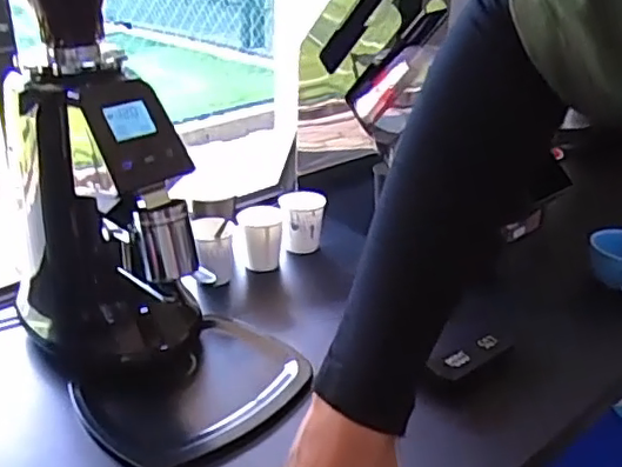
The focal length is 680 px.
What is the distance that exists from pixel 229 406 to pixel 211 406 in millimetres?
23

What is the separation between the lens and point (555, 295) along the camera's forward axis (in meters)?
0.949

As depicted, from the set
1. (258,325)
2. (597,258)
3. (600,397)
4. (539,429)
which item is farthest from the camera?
(597,258)

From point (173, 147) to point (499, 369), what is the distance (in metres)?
0.435

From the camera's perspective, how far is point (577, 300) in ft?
3.102

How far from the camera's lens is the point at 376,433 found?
1.226ft

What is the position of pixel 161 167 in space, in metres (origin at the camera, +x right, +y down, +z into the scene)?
(-0.151, -0.066, 0.672)

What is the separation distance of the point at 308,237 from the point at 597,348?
0.427 m

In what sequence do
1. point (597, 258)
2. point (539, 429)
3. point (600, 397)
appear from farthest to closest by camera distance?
point (597, 258)
point (600, 397)
point (539, 429)

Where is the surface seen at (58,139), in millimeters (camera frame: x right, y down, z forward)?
(-280, -104, 730)

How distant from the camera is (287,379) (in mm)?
746

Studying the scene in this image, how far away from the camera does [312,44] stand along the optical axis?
1.068 metres

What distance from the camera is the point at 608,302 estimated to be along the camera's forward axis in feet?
3.128

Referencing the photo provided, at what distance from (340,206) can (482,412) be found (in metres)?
0.717

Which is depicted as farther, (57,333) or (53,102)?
(57,333)

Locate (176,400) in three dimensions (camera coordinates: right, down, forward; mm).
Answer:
(-160, 198, 793)

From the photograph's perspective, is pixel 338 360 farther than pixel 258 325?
No

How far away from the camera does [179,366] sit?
796 mm

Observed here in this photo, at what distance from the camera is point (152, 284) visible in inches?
26.72

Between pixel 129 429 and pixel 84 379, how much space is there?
79mm

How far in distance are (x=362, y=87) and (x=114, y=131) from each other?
49.6 cm

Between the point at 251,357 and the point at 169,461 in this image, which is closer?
the point at 169,461

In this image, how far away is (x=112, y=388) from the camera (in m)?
0.775
